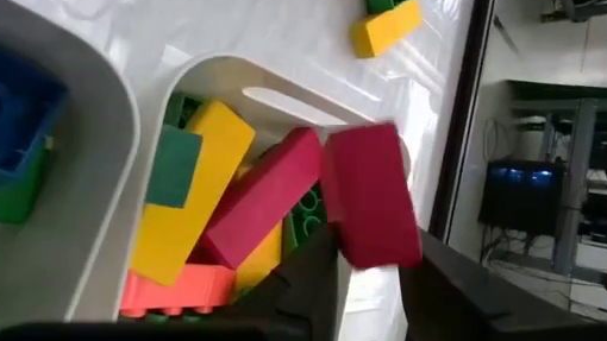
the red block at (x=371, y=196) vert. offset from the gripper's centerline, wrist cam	1 inch up.
